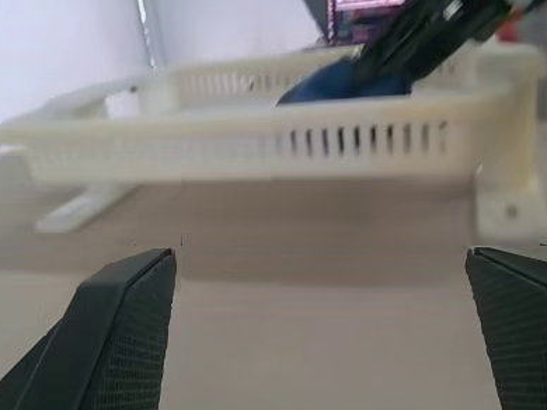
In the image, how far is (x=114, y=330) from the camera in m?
0.069

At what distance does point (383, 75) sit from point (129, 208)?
234 millimetres

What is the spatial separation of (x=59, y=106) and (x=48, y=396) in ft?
1.541

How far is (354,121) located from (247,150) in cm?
6.5

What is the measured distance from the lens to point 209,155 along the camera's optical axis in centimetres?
32.7

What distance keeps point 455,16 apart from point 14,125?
28.2 centimetres

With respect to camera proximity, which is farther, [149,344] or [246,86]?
[246,86]

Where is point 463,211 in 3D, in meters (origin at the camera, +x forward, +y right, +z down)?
(0.369, 0.127, 0.004)

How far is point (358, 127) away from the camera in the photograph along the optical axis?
293mm

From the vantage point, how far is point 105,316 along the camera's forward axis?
0.231ft

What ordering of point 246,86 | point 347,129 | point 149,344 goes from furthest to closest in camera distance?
point 246,86, point 347,129, point 149,344

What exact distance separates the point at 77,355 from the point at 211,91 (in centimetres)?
51.3

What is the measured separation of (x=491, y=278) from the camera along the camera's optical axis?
9.5cm

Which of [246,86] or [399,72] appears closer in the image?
[399,72]

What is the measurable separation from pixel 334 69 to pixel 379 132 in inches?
4.12

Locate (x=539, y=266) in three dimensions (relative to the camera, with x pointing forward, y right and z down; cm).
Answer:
(8.6, 4.2, 1.0)

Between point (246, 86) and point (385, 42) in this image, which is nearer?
point (385, 42)

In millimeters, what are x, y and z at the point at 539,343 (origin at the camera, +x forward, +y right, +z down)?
(77, 37, 19)

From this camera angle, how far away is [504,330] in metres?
0.090

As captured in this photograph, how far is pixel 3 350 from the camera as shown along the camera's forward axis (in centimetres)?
29.4

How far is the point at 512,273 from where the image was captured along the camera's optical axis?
0.086 metres

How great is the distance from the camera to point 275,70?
1.717 feet

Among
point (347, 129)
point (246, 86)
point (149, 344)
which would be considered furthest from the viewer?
point (246, 86)
